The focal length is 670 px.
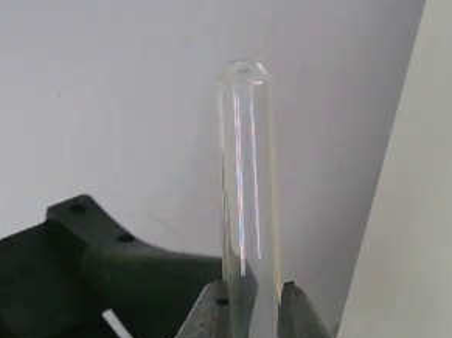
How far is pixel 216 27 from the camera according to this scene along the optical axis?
29.27 inches

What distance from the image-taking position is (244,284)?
0.14 m

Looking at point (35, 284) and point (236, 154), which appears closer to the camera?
point (236, 154)

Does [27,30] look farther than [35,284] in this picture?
Yes

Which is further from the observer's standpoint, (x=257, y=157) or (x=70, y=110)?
(x=70, y=110)

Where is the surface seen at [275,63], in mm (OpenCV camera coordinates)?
(57, -118, 760)

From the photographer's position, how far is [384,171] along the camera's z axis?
28.55 inches

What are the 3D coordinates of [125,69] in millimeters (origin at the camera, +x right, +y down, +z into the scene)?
(-106, -105, 731)

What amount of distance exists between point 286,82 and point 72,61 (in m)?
0.23

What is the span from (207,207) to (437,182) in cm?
26.8

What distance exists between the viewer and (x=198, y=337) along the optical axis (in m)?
0.11

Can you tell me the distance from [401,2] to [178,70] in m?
0.27

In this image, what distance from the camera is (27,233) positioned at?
0.941ft

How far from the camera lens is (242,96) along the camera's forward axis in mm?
137

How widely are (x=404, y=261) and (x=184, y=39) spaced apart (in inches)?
13.06

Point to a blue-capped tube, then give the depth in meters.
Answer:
(244,191), 0.137 meters

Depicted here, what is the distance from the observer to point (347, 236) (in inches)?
31.50

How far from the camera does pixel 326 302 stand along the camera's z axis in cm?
80.8
